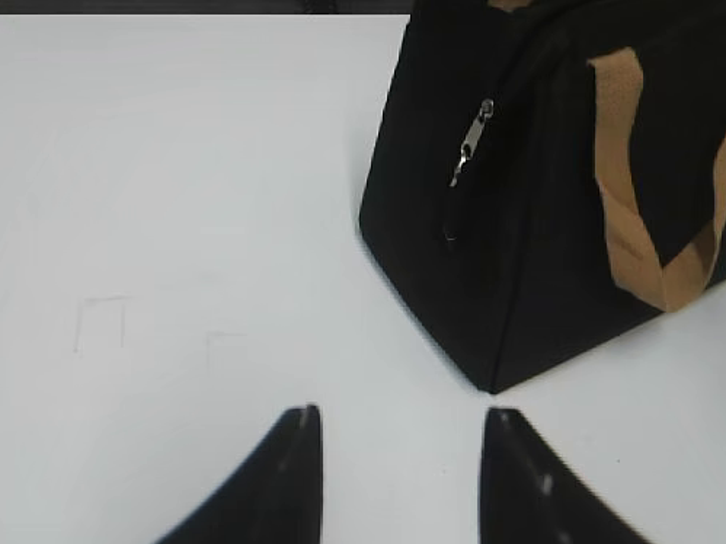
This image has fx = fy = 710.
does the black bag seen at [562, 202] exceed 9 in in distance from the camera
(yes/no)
yes
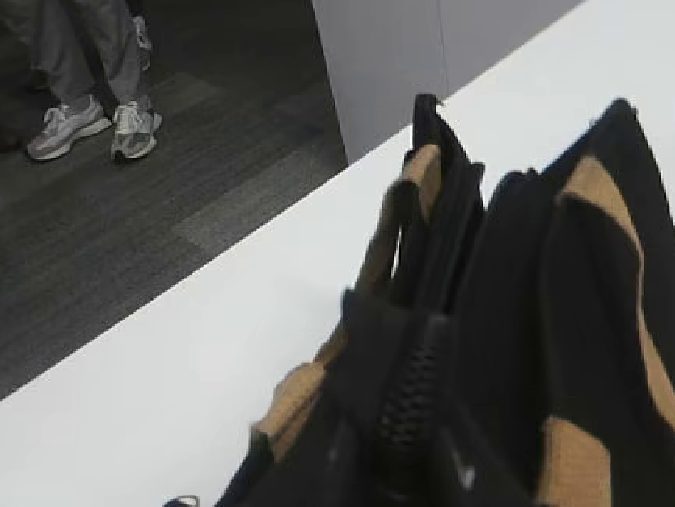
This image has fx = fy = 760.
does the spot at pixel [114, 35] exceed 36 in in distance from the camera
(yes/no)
yes
